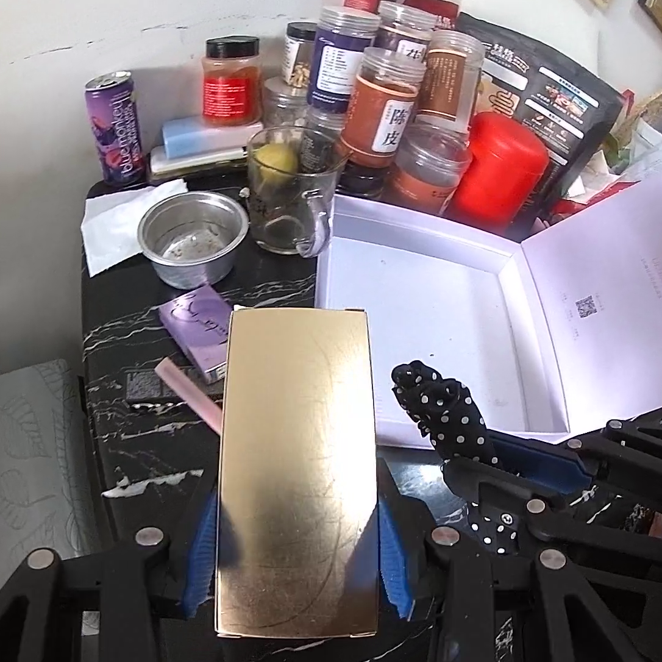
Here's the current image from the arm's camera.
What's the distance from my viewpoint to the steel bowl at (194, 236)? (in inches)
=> Approximately 13.9 in.
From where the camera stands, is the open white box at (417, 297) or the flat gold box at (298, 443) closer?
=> It looks like the flat gold box is nearer.
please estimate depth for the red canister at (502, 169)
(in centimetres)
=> Somewhere near 31.6 cm.
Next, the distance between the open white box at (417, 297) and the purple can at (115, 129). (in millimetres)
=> They're about 376 mm apart.
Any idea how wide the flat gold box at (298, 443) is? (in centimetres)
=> Roughly 4.3 cm.
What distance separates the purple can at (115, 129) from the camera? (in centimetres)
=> Depth: 31.8 cm.
